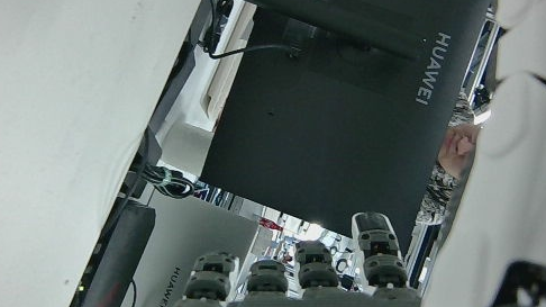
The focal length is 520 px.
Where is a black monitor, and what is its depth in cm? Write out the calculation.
Location: (330, 131)
Endpoints: (255, 14), (460, 84)
Span in pixels = sqrt((460 - 255)**2 + (84 - 14)**2) = 217 px
Actual span ~ 31.3 cm
Depth = focal length * actual span / span in pixels = 520 * 31.3 / 217 = 75.0 cm
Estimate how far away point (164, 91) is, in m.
0.741
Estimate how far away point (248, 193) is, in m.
0.754
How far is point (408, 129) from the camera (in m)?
0.734
